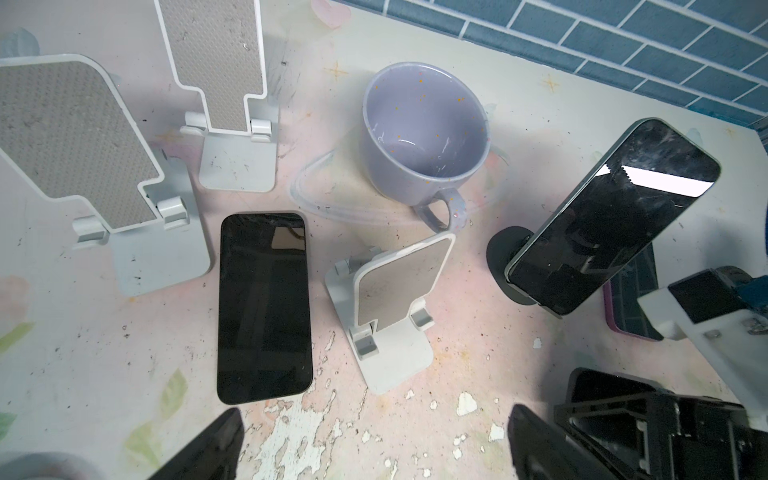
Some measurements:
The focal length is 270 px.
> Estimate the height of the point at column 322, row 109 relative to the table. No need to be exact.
~0 centimetres.
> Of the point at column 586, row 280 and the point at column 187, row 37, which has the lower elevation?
The point at column 586, row 280.
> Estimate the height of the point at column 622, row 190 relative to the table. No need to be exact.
~11 centimetres.
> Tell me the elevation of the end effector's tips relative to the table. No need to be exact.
~15 centimetres.
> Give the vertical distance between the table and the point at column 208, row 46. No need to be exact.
~9 centimetres.
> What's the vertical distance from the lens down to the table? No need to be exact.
~25 centimetres.
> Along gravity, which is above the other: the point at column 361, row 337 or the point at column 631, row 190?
The point at column 631, row 190.
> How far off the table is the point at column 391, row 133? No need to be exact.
~2 centimetres.
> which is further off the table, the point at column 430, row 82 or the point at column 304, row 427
The point at column 430, row 82.
